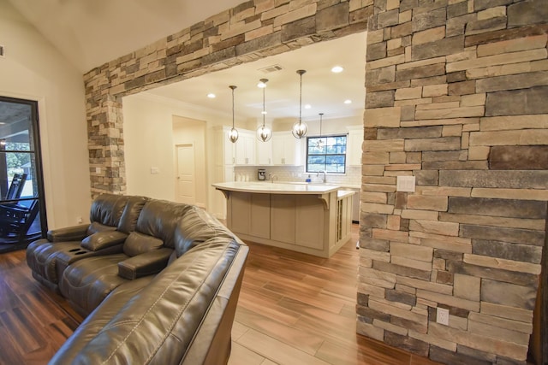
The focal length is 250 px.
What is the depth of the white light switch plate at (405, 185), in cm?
174.0
